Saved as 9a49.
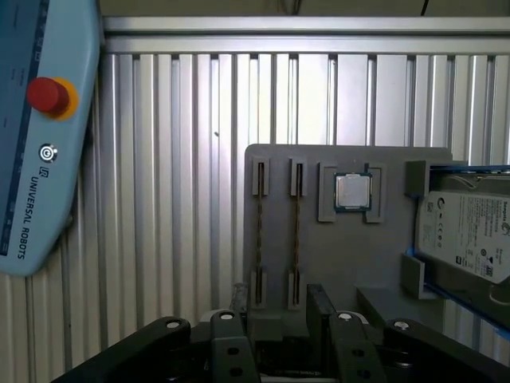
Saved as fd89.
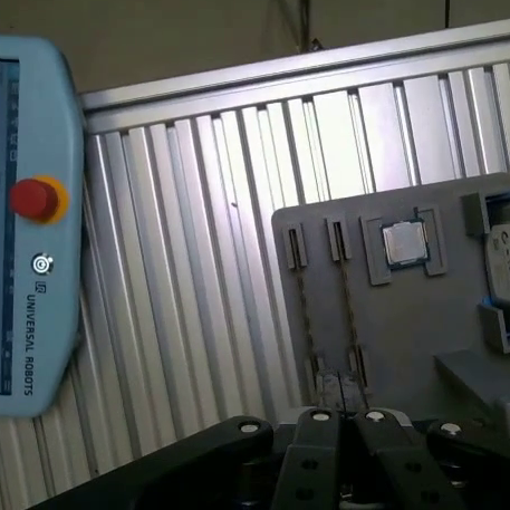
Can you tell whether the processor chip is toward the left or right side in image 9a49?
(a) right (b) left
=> (a) right
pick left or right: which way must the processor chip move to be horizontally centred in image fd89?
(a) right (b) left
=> (b) left
